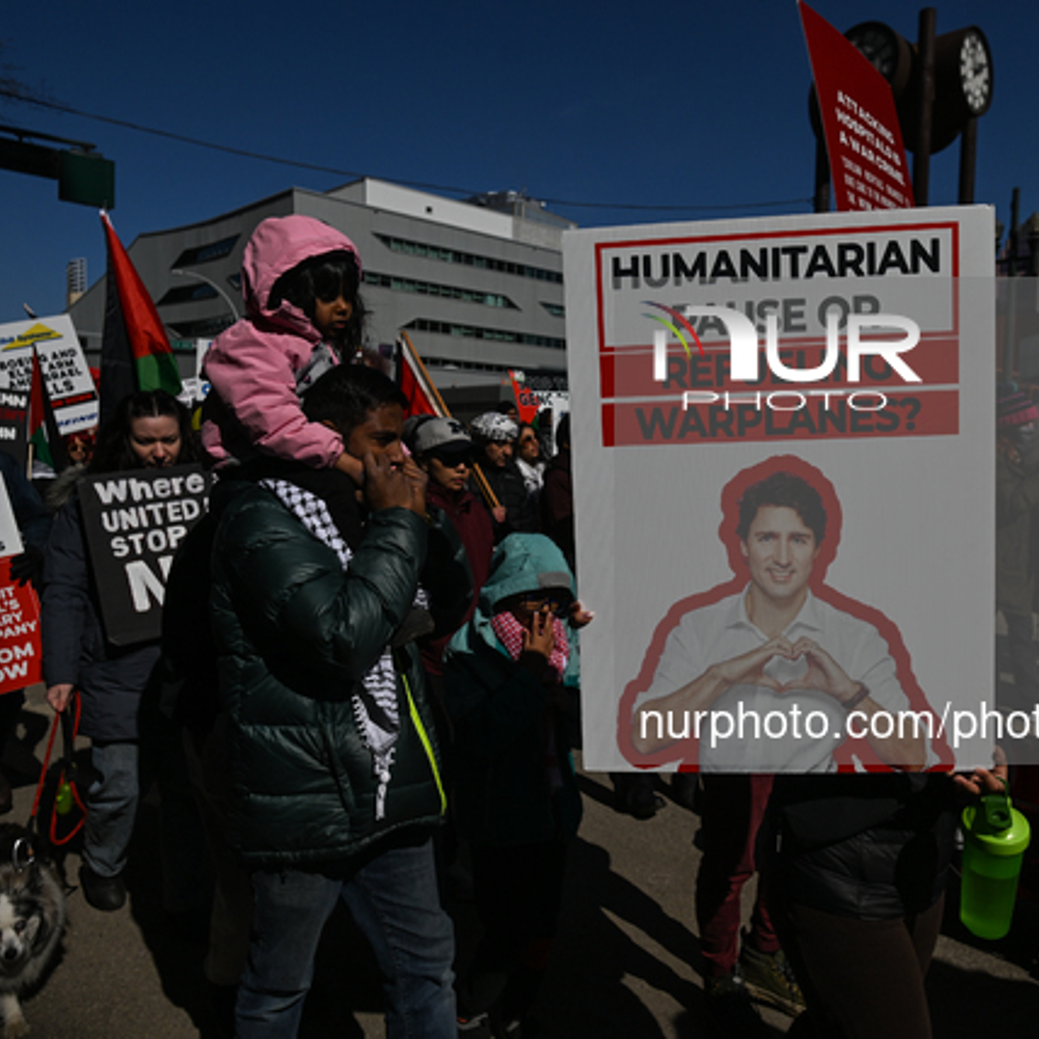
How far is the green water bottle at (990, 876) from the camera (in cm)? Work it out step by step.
Endpoints: (997, 793), (992, 940)
Physical size ≈ 35.2 cm
Size in pixels = √((997 − 992)² + (940 − 793)²) = 147 px
Focal length ≈ 850 px
Depth = focal length × physical size ÷ size in pixels = 850 × 35.2 ÷ 147 = 203.5 cm
